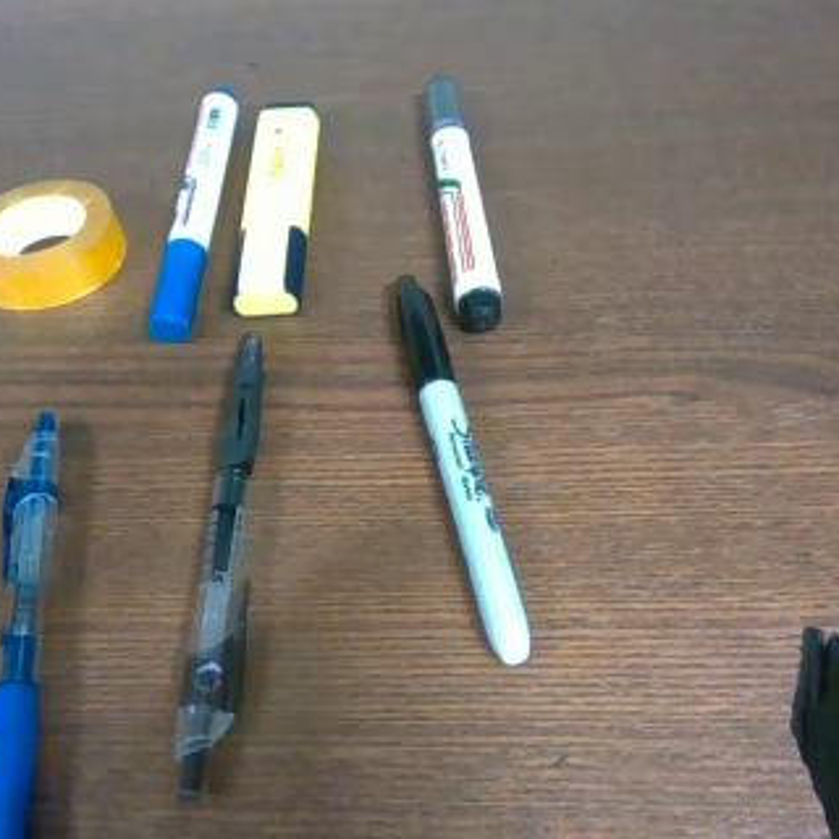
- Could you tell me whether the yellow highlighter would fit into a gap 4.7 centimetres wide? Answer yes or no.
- yes
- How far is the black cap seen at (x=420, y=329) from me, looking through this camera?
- From the viewpoint of this photo, the black cap seen at (x=420, y=329) is 28.0 centimetres away.
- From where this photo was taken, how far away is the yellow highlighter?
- Along the camera's viewing axis, the yellow highlighter is 34.9 centimetres out.
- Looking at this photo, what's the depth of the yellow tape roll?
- The camera's distance to the yellow tape roll comes out to 30.2 centimetres.
